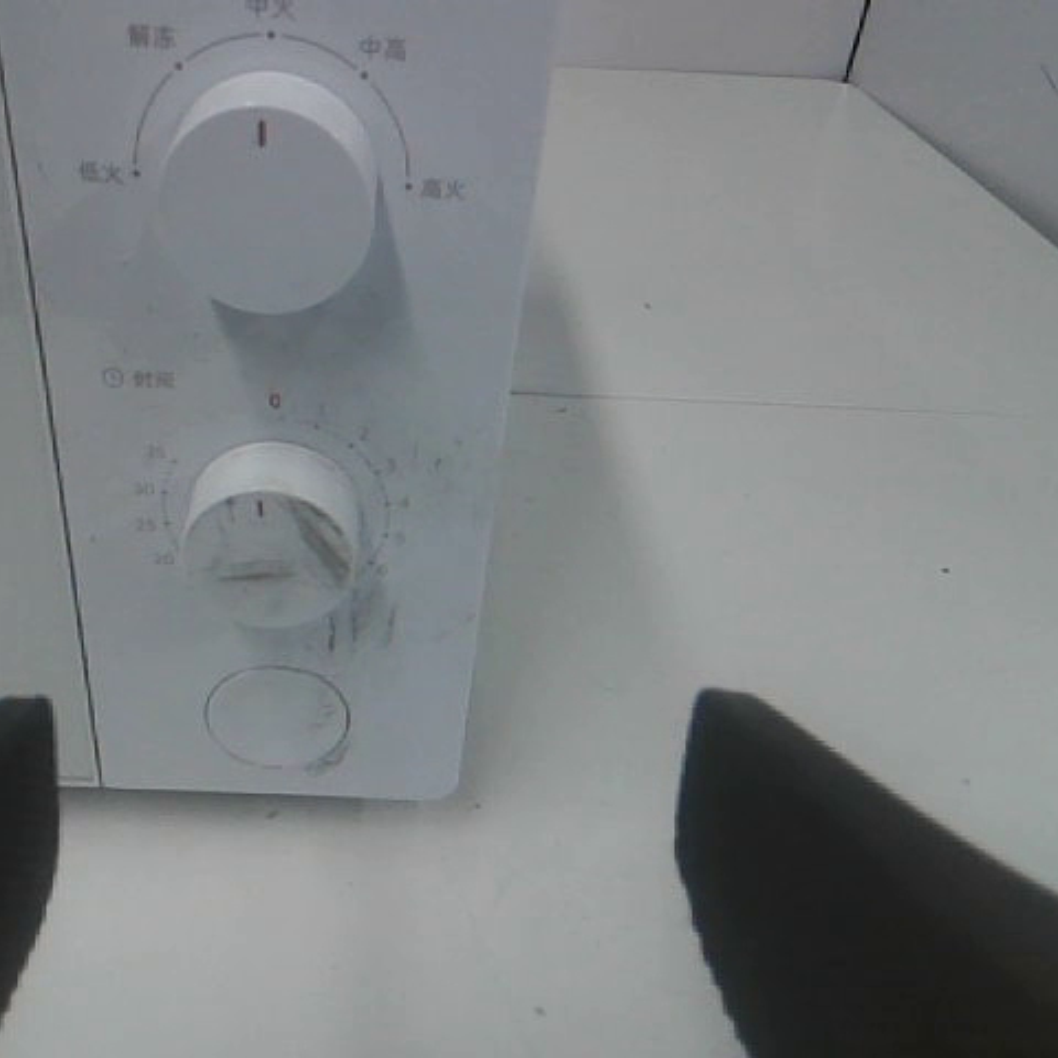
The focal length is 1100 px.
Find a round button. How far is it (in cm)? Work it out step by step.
Location: (274, 717)
Endpoints: (206, 718), (347, 718)
Size in pixels = 347 - 206 = 141 px
Actual size ≈ 3.5 cm
Depth = focal length * actual size / size in pixels = 1100 * 3.5 / 141 = 27.3 cm
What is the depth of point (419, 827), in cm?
30.6
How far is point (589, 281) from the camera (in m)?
0.61
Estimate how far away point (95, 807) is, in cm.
30.7
